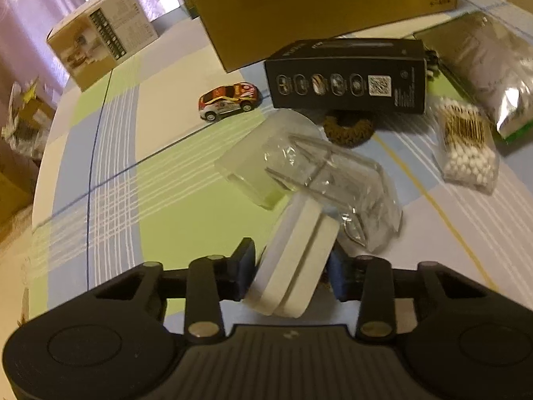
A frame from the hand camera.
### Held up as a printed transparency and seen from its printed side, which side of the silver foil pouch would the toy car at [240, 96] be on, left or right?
left

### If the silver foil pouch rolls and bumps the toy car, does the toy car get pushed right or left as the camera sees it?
left

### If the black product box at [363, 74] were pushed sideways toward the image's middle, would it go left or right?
left

